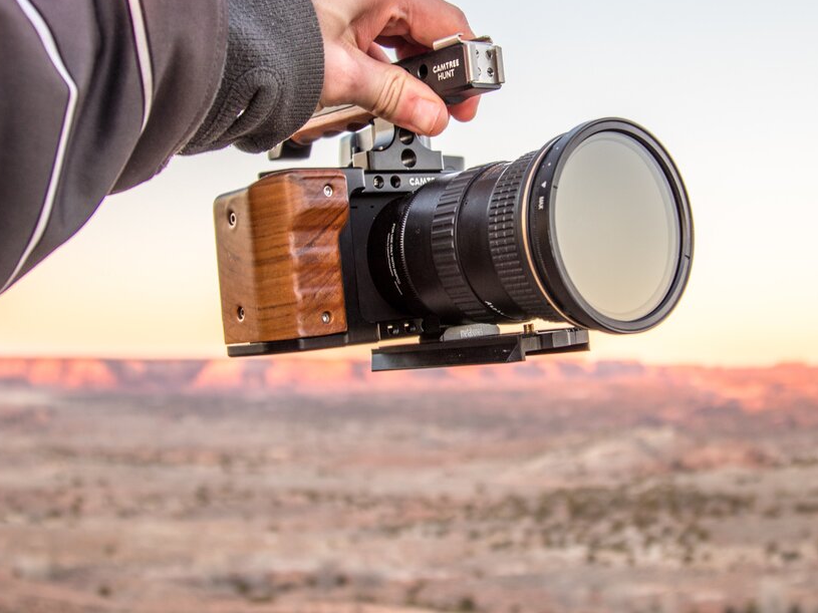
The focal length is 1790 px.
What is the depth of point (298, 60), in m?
0.68
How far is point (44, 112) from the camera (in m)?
0.55
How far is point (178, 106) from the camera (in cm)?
59.8
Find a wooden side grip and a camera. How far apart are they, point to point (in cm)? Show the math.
Wooden side grip: pixel (282, 257), depth ≈ 77.5 cm
Camera: pixel (452, 239), depth ≈ 80.5 cm
Gap in the image plane ≈ 7.3 cm
Depth gap = 80.5 - 77.5 = 3.0 cm
Straight-line distance = √(gap in the image plane² + depth gap²) = √(7.3² + 3.0²) = 7.9 cm
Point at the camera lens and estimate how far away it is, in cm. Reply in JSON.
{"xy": [545, 237], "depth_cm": 74.5}
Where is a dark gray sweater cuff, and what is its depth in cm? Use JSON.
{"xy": [262, 56], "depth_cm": 65.3}
